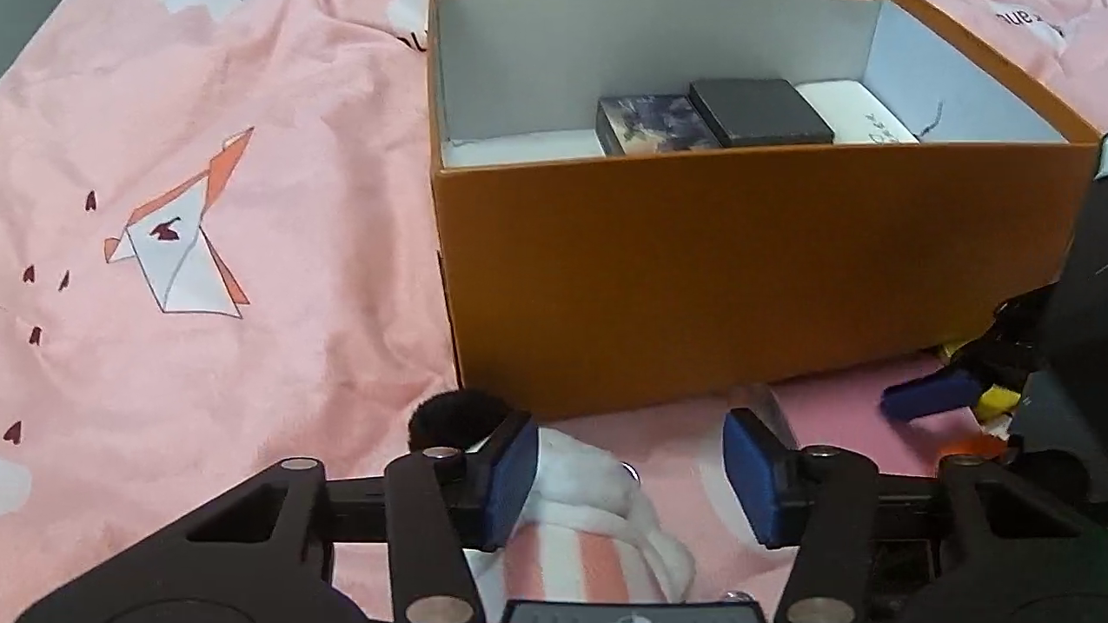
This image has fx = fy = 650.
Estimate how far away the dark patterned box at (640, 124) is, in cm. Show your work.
Actual size: about 6.0 cm
Endpoints: (596, 128), (703, 120)
Size in the image = sqrt((703 - 596)^2 + (128 - 120)^2) = 107 px
Distance = focal length * actual size / size in the image = 650 * 6.0 / 107 = 36.4 cm
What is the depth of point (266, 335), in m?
0.243
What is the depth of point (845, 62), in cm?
39.0
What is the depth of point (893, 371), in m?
0.281
